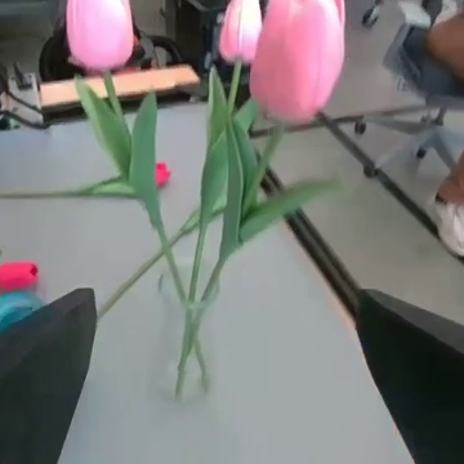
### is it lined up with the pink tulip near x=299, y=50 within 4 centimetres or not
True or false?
False

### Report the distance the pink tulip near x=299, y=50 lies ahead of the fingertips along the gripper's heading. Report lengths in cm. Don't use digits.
Six centimetres

